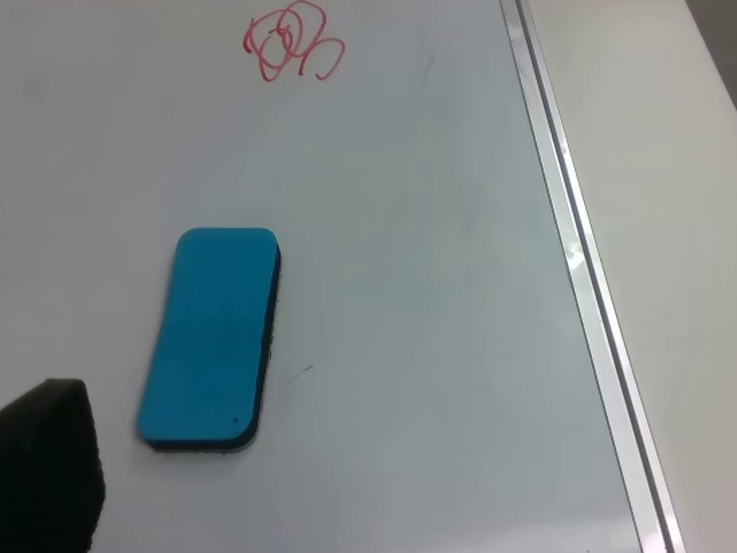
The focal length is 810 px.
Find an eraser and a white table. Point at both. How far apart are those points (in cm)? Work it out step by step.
Eraser: pixel (212, 336), depth ~ 40.7 cm
White table: pixel (685, 189), depth ~ 47.8 cm
Offset in the image plane ~ 27.2 cm
Depth offset = 47.8 - 40.7 = 7.1 cm
Total distance = sqrt(offset in the image plane**2 + depth offset**2) = sqrt(27.2**2 + 7.1**2) = 28.1 cm
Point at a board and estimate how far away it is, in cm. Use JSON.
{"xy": [432, 258], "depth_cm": 45.3}
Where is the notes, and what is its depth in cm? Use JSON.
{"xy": [293, 43], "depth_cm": 57.2}
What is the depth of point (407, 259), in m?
0.453
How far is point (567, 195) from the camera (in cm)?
47.9
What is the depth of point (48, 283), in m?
0.451
